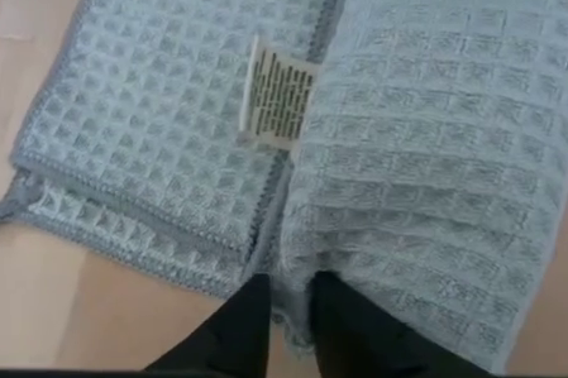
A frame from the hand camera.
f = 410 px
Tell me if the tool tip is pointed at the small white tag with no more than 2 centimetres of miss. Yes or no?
no
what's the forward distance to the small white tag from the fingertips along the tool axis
2.3 centimetres
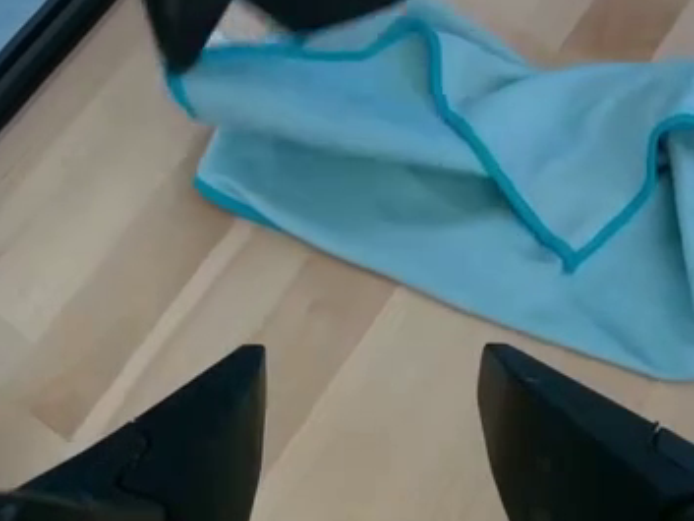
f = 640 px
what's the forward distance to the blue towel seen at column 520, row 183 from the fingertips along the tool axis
24.9 centimetres
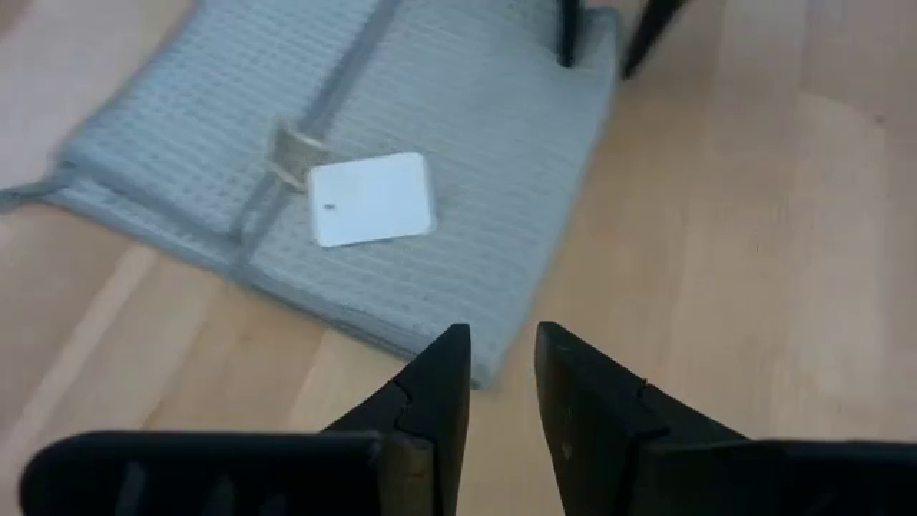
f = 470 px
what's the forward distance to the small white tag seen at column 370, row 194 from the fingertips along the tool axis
10.9 centimetres
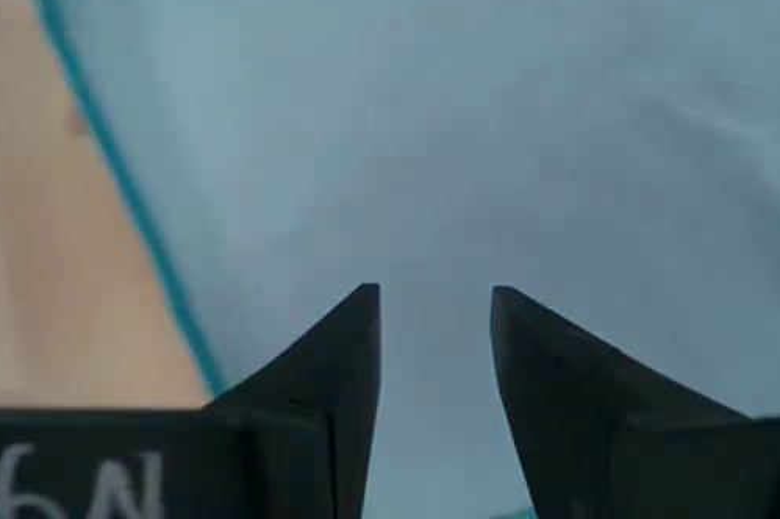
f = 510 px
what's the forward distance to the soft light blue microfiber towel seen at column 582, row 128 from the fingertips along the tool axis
3.7 centimetres
